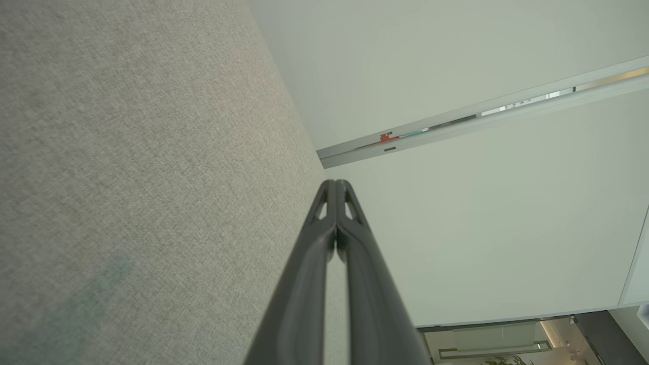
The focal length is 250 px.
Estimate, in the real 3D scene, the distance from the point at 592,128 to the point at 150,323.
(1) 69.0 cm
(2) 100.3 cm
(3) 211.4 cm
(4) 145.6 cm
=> (2)
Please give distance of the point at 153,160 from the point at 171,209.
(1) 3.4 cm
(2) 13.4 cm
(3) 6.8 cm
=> (1)
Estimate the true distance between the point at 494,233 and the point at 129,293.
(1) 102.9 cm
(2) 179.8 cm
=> (1)
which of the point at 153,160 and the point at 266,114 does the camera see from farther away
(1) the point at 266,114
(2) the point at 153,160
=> (1)
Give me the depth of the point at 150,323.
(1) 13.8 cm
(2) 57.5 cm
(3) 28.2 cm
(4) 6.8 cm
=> (1)
